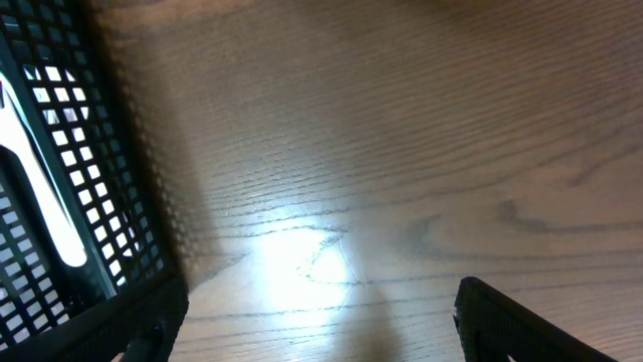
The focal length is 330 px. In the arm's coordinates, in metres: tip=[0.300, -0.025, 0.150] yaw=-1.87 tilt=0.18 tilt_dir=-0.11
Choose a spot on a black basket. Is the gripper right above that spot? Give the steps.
Black basket: at (65, 105)
Where the gripper would land: (327, 172)
Gap right in the picture ≈ -0.156 m
Gap up in the picture ≈ 0.052 m
Picture right, in the arm's axes = (cos(yaw), sin(yaw)) = (cos(-1.87), sin(-1.87)) = (-0.295, -0.956)
Picture up, in the arm's axes = (-sin(yaw), cos(yaw)) = (0.956, -0.295)
Move = gap right * picture right + gap up * picture up = -0.156 * (-0.295, -0.956) + 0.052 * (0.956, -0.295) = (0.096, 0.134) m
New position = tip + move = (0.300, -0.025) + (0.096, 0.134) = (0.396, 0.109) m
Length of the move = sqrt(0.096^2 + 0.134^2) = 0.165 m
Lined up (within 0.02 m)? 0.165 >= 0.02, so no
